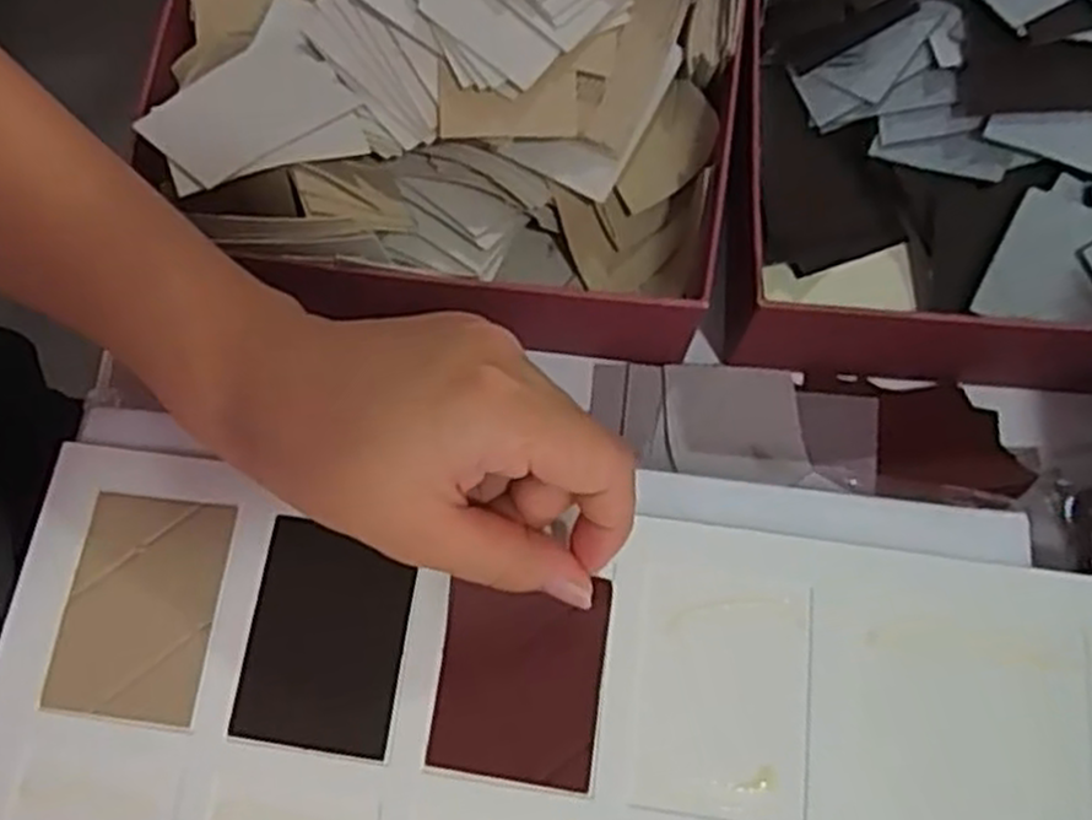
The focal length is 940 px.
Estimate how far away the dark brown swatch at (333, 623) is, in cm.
29.1
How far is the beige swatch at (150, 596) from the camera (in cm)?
29.7
